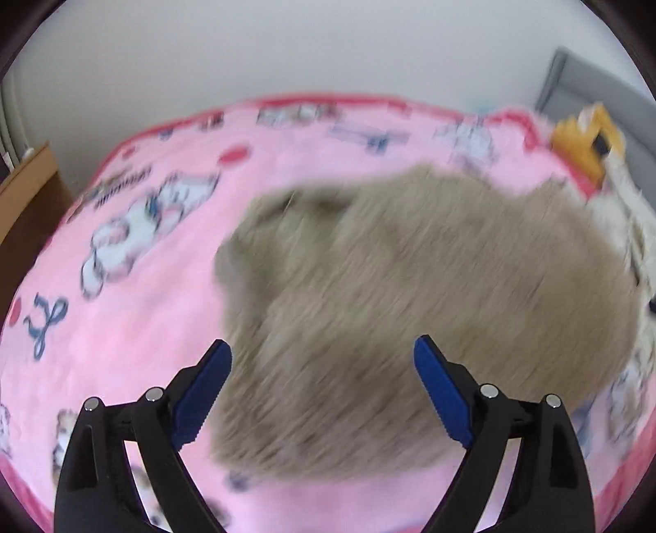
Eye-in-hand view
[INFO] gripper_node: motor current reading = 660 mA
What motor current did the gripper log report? The log reported a motor current of 660 mA.
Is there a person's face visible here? No, there is no person's face in view.
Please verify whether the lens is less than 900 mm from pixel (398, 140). yep
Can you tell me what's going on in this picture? A gripper with two blue-padded fingers is reaching toward a fuzzy beige-brown item lying on a pink blanket printed with cartoon animals and bows.
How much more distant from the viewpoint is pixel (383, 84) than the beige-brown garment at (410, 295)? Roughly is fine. roughly 613 mm
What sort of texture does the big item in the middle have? Soft and fuzzy
